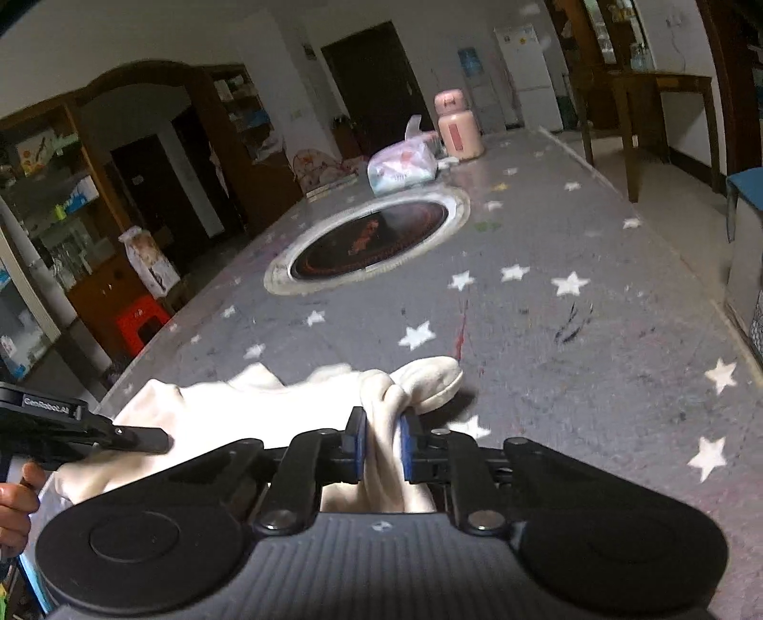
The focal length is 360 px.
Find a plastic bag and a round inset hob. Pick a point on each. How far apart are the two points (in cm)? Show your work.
Plastic bag: pixel (147, 259), depth ≈ 185.0 cm
Round inset hob: pixel (369, 240), depth ≈ 47.4 cm
Difference across the image ≈ 149.4 cm
Depth difference = 185.0 − 47.4 = 137.6 cm
Distance = √(difference across the image² + depth difference²) = √(149.4² + 137.6²) = 203.1 cm
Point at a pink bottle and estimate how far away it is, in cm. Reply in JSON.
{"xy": [459, 130], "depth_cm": 62.2}
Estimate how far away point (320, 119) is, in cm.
368.1
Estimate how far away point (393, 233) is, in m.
0.462
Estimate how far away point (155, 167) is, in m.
3.847
